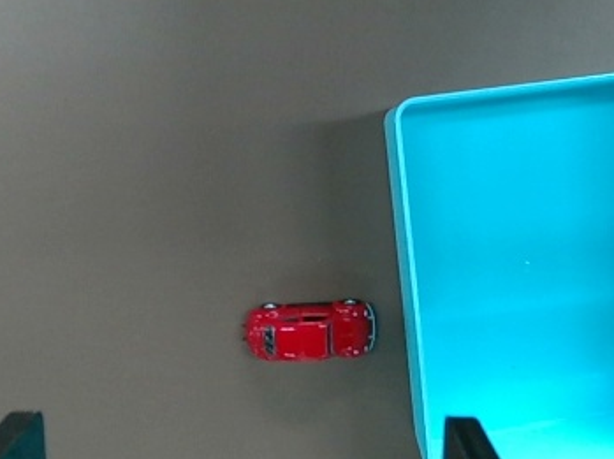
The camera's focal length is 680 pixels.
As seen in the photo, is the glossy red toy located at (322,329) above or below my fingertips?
above

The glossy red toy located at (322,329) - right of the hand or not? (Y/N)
Y

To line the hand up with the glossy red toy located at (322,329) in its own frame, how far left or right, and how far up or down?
right 3.7 cm / down 10.1 cm

